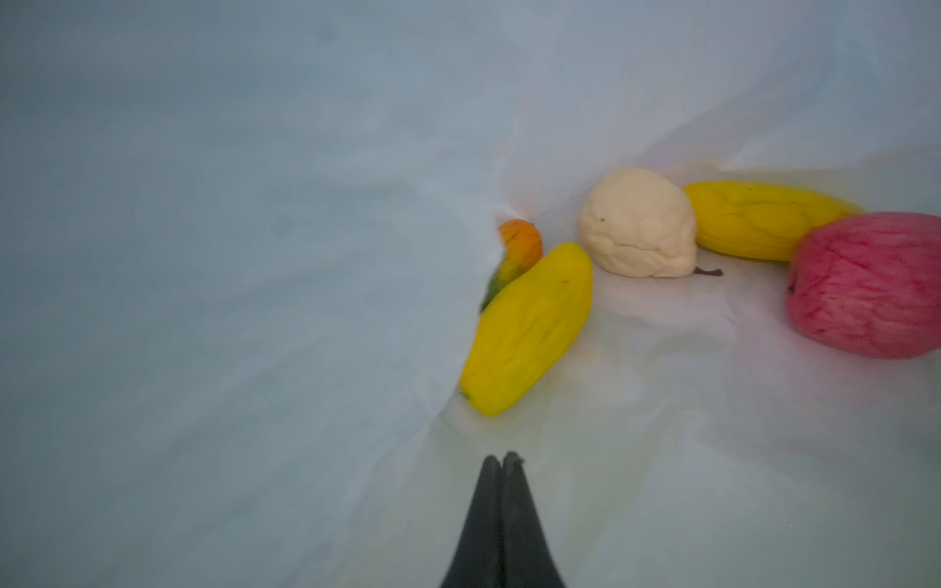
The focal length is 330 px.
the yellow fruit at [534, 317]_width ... 5.3 centimetres.
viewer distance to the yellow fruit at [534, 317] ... 19.8 centimetres.
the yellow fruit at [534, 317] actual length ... 11.4 centimetres.
